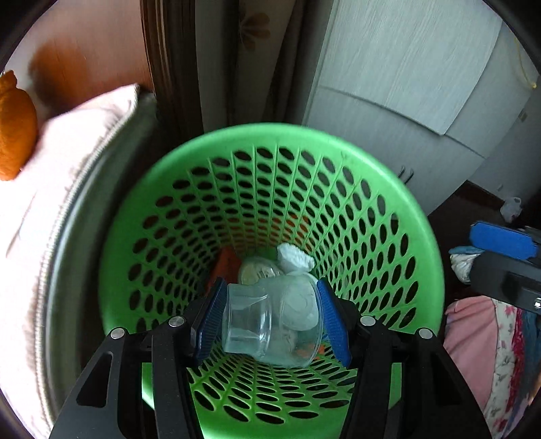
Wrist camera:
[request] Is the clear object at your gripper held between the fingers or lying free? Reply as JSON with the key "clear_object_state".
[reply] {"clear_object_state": "held between the fingers"}
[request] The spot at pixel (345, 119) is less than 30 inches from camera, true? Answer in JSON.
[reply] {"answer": true}
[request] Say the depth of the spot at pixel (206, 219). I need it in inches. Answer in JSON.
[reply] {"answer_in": 9.6}
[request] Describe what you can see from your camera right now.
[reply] You are looking down into a round green container whose sides are full of holes, with a few small items at the bottom. Your dark gripper fingers are at the lower part of the view with a clear, see-through object between them. Around the container there are grey and dark surfaces, with a pale surface on the left and some patterned pink fabric on the right.
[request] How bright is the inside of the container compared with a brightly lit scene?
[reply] Fairly dim and shadowy
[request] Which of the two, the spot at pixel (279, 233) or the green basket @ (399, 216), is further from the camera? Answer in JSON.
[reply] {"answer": "spot at pixel (279, 233)"}
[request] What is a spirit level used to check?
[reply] It is used to check whether a surface is perfectly horizontal or vertical.
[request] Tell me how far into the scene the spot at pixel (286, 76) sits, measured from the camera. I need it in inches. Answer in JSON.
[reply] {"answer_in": 18.0}
